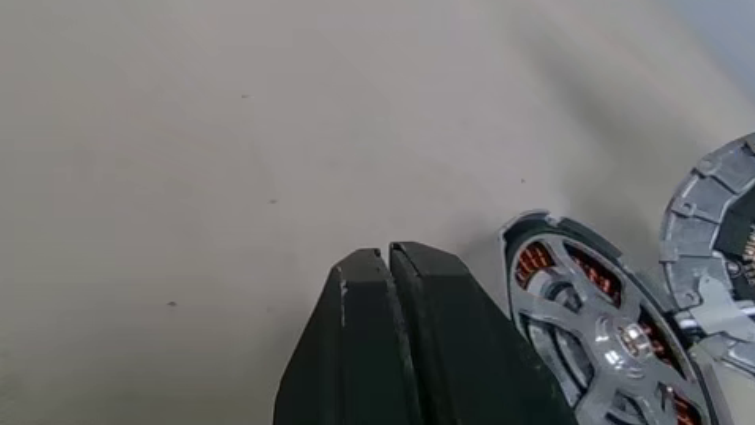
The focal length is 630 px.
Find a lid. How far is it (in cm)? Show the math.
Position in the image: (744, 218)
Edge pixels: (741, 138), (741, 370)
Span in pixels = 370 - 138 = 232 px
Actual span: about 7.8 cm
Distance = focal length * actual span / span in pixels = 630 * 7.8 / 232 = 21.2 cm
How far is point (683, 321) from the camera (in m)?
0.198
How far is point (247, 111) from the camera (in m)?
0.188
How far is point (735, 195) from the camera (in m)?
0.207
